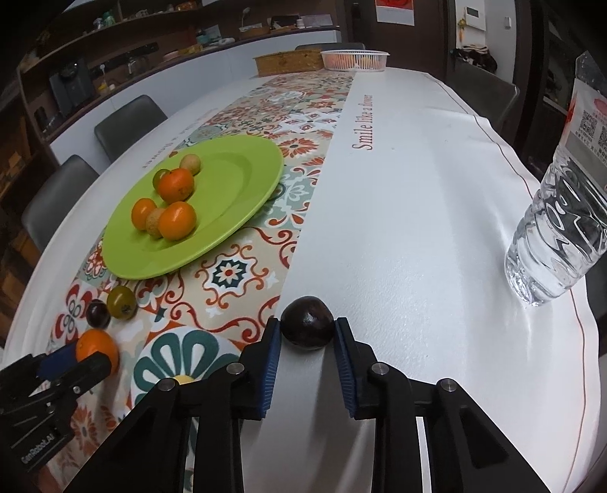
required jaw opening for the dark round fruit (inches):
1.1
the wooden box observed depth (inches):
25.7
